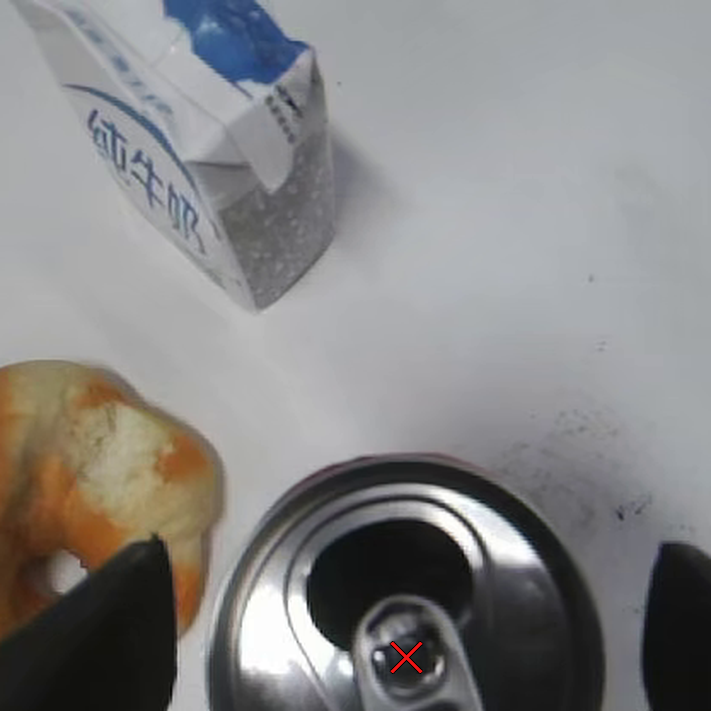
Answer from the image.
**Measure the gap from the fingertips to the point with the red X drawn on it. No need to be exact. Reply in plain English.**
Close to 1 cm.

